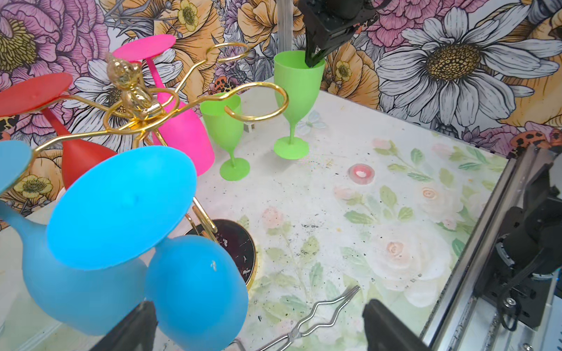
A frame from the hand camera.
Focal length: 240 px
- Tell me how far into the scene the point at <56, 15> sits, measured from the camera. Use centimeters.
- 42.5 cm
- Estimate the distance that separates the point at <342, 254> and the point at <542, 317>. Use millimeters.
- 261 mm
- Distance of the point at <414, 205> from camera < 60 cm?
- Yes
